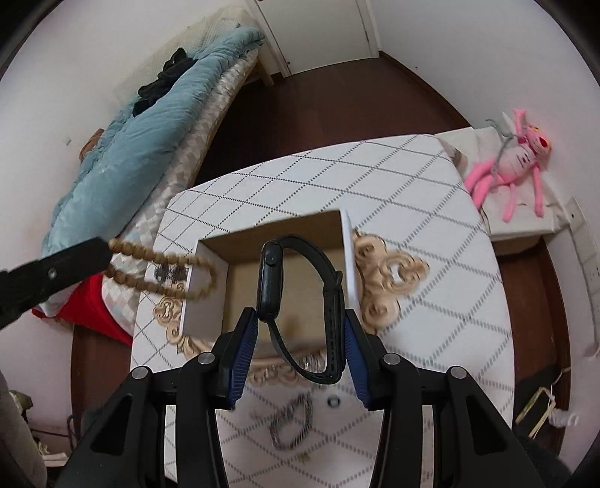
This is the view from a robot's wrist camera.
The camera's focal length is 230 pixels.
lens-to-surface at <283, 438> distance: 20 cm
d(the surface at <283, 438>, the surface at <256, 223>): 30 cm
closer to camera (the surface at <345, 135> vs the surface at <428, 178>): The surface at <428, 178>
the surface at <359, 72> → the surface at <375, 118> length: 81 cm
